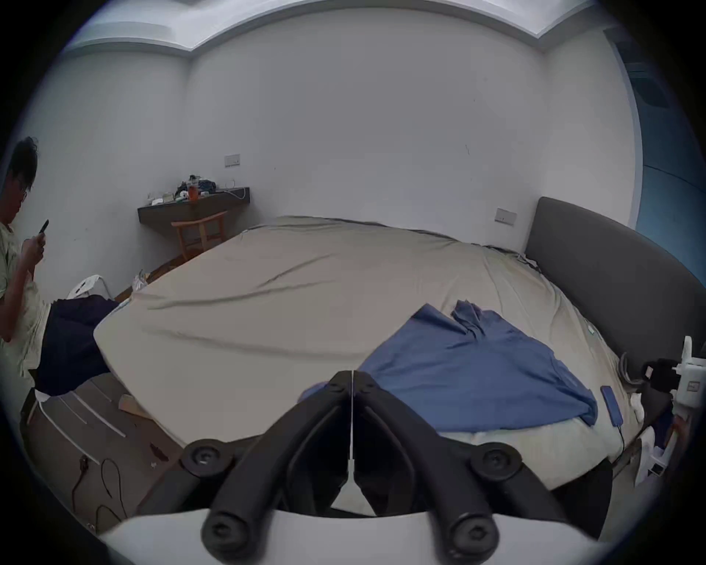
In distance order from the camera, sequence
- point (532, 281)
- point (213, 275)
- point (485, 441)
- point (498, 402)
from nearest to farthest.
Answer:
1. point (485, 441)
2. point (498, 402)
3. point (213, 275)
4. point (532, 281)

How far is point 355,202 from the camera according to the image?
1.418 metres

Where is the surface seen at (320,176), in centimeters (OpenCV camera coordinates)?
(-23.8, -76.6, 136.1)

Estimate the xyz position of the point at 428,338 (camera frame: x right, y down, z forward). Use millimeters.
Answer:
(193, 142, 507)

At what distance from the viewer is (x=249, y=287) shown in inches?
25.44

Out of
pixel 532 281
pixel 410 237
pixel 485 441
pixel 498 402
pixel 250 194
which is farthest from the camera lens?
pixel 250 194

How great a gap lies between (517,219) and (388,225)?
1.007m

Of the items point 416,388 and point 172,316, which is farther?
point 172,316

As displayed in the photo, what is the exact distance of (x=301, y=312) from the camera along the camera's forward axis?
56.4cm

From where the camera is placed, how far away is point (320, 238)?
110.5 cm

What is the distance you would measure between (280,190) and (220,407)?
5.049 feet

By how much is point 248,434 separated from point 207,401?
0.362 feet

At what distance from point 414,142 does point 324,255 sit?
0.983 meters

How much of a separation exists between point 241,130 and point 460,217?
1845 millimetres

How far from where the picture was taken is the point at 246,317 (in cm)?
51.7

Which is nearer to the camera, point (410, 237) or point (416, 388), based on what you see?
point (416, 388)

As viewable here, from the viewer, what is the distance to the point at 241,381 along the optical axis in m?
0.352

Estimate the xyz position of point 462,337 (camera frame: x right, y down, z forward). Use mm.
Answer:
(300, 147, 512)

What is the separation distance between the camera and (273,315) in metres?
0.538

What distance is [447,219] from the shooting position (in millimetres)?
1343

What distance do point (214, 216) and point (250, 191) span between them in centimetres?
46.6

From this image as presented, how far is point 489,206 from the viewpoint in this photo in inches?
48.04

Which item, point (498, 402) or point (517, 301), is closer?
point (498, 402)
